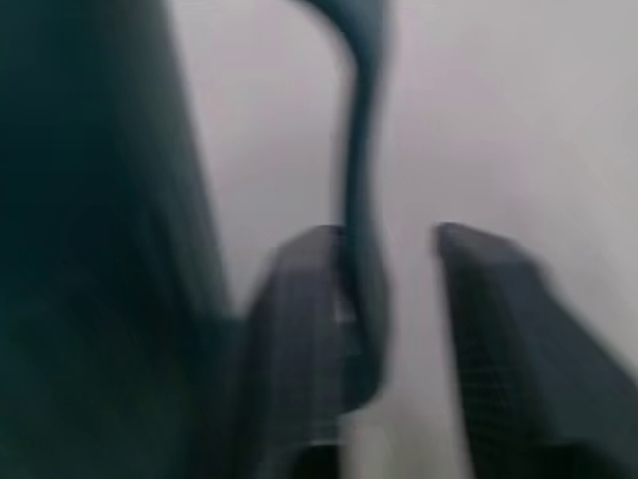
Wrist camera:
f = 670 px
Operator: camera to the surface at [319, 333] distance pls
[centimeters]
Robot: 7.1 cm
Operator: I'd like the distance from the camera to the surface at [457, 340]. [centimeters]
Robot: 7.9 cm
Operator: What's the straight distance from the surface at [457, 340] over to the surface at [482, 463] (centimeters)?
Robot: 1.4 cm
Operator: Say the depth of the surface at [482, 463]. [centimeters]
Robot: 7.3 cm
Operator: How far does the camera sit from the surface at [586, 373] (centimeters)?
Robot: 6.5 cm
